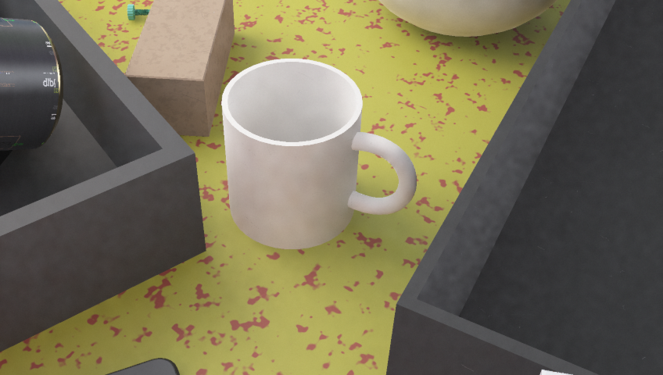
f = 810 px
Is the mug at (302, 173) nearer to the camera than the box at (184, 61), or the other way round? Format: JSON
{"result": "mug"}
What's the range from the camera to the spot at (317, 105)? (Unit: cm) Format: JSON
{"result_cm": 47.8}
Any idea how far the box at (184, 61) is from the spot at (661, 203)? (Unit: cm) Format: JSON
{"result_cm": 30.9}
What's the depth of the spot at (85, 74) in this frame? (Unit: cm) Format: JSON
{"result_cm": 47.4}
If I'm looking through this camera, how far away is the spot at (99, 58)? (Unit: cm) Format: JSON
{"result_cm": 46.2}
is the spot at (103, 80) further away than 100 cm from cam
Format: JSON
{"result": false}
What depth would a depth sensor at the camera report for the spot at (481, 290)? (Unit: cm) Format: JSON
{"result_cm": 44.2}
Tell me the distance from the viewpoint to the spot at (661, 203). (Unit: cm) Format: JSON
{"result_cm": 49.5}
